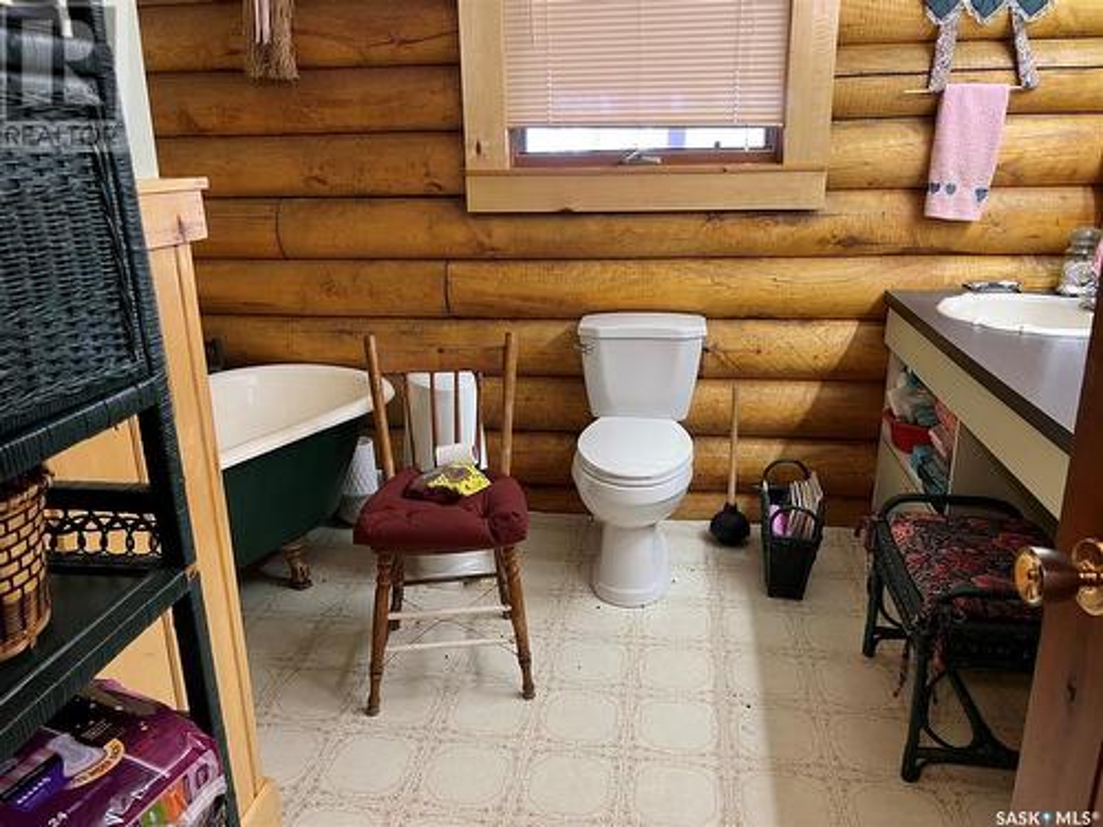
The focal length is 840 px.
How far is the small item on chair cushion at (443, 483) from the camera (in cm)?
236.9
